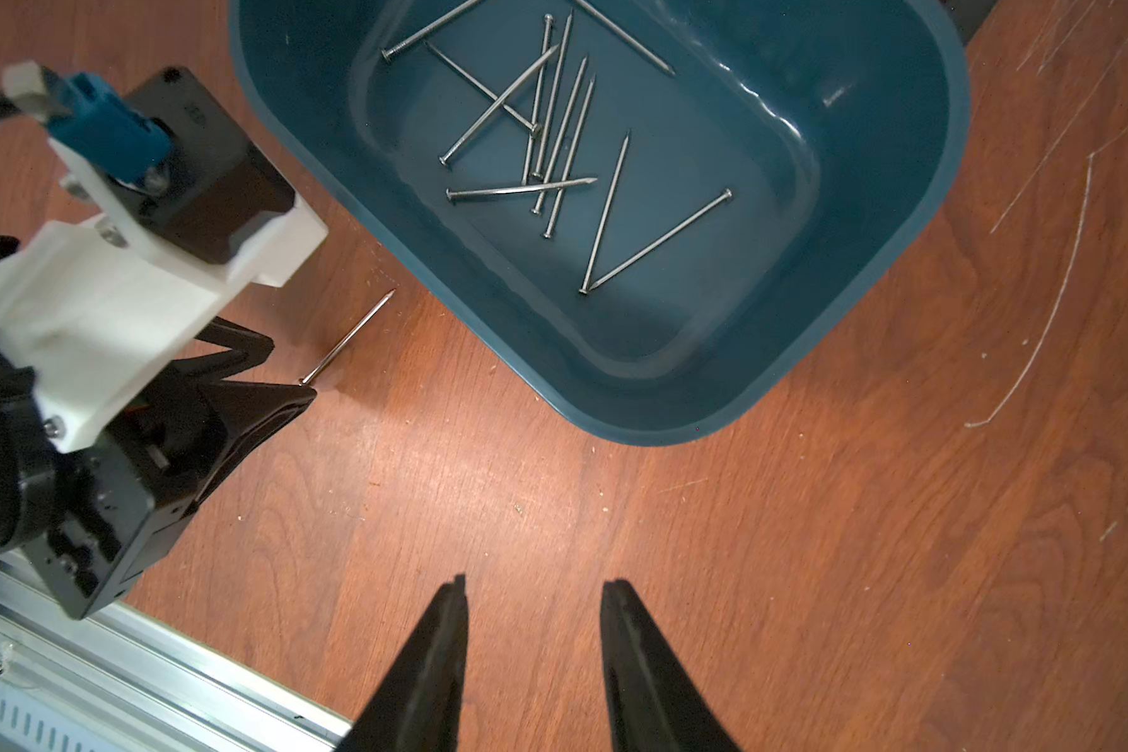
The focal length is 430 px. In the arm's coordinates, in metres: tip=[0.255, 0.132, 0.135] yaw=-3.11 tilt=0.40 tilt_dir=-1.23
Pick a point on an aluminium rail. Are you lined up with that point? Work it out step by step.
Aluminium rail: pixel (117, 656)
Spot straight below the gripper: (577, 457)
Gap right in the image ≈ -0.291 m
Gap up in the image ≈ -0.134 m
Image right, in the arm's axes = (cos(yaw), sin(yaw)) = (cos(-3.11), sin(-3.11)) = (-1.000, -0.032)
Image up, in the arm's axes = (-sin(yaw), cos(yaw)) = (0.032, -1.000)
Move = gap right * image right + gap up * image up = -0.291 * (-1.000, -0.032) + (-0.134) * (0.032, -1.000) = (0.287, 0.143) m
Goal = tip + move = (0.255, 0.132) + (0.287, 0.143) = (0.542, 0.275) m
Length of the move = sqrt(0.287^2 + 0.143^2) = 0.321 m
Lined up (within 0.02 m)? 0.321 >= 0.02, so no
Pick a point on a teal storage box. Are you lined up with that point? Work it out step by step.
Teal storage box: pixel (922, 191)
Spot straight below the gripper: (577, 457)
Gap right in the image ≈ 0.107 m
Gap up in the image ≈ 0.099 m
Image right, in the arm's axes = (cos(yaw), sin(yaw)) = (cos(-3.11), sin(-3.11)) = (-1.000, -0.032)
Image up, in the arm's axes = (-sin(yaw), cos(yaw)) = (0.032, -1.000)
Move = gap right * image right + gap up * image up = 0.107 * (-1.000, -0.032) + 0.099 * (0.032, -1.000) = (-0.104, -0.102) m
Goal = tip + move = (0.255, 0.132) + (-0.104, -0.102) = (0.151, 0.030) m
Length of the move = sqrt((-0.104)^2 + (-0.102)^2) = 0.146 m
Lined up (within 0.02 m)? 0.146 >= 0.02, so no
